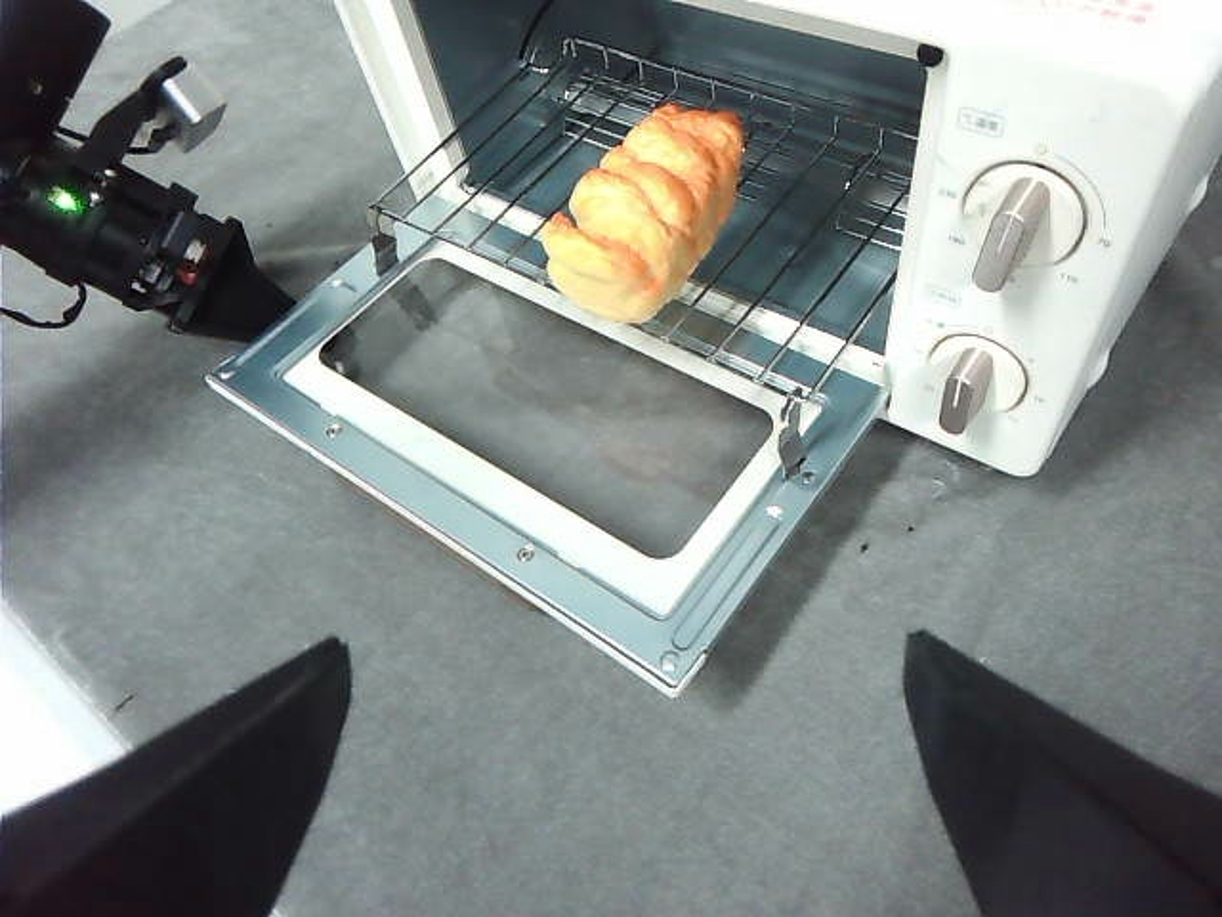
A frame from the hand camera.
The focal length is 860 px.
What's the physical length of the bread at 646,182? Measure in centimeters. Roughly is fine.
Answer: 11 cm.
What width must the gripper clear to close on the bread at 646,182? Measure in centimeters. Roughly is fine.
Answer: 6 cm.
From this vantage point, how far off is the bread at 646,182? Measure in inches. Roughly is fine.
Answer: 14 in.
